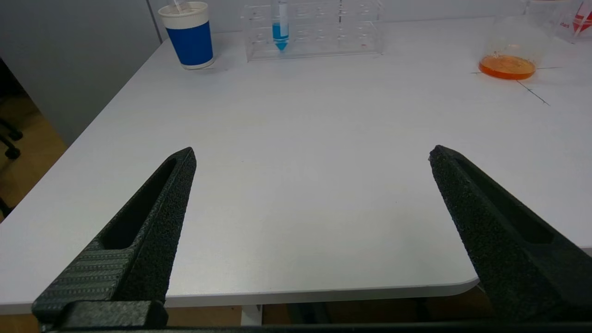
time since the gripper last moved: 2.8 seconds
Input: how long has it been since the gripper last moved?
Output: it's been 2.8 seconds since the gripper last moved.
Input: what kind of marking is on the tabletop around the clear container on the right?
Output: thin dark crossed lines
Input: How far from the camera would you say point (98, 202) is, in m?
Output: 0.296 metres
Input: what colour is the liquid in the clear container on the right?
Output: orange
Input: Say the depth of the table at (296, 184). Measure in m.
Output: 0.296 metres
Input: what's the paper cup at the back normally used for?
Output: holding drinks
Input: distance camera point (448, 128)
Measure in m.
Output: 0.346 metres
